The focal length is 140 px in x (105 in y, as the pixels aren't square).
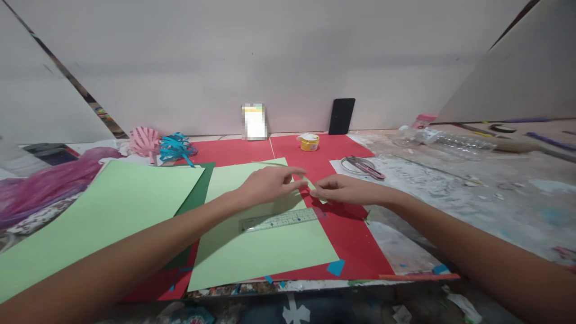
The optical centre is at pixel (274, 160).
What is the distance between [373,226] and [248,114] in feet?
1.655

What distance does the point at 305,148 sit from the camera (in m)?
0.456

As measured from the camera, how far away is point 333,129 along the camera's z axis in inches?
21.18

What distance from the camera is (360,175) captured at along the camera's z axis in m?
0.356

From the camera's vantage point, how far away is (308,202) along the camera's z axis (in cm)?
29.0

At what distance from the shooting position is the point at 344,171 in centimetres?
37.0

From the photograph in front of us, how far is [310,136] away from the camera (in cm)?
44.3

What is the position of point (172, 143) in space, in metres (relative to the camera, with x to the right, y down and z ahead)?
(-0.331, -0.074, 0.461)

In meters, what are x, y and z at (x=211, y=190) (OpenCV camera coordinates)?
(-0.144, 0.088, 0.321)

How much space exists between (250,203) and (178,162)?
1.143ft

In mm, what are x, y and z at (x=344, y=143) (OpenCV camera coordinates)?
(241, -81, 495)

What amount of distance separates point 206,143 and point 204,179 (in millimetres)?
247

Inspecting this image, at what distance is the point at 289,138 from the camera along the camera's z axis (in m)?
0.553

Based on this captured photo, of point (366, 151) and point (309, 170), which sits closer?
point (309, 170)

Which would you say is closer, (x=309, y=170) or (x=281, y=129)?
(x=309, y=170)

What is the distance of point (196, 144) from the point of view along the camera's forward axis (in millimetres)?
527

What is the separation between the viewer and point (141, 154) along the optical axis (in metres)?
0.451

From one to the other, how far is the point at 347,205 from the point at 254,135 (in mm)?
393

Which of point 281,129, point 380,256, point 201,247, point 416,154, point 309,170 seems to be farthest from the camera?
point 281,129

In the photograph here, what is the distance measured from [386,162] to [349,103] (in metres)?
0.292

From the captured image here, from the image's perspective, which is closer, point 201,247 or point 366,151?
point 201,247

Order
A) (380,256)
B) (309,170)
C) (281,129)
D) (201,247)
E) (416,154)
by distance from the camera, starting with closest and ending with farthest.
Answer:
1. (380,256)
2. (201,247)
3. (309,170)
4. (416,154)
5. (281,129)

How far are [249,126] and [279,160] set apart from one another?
0.218 metres
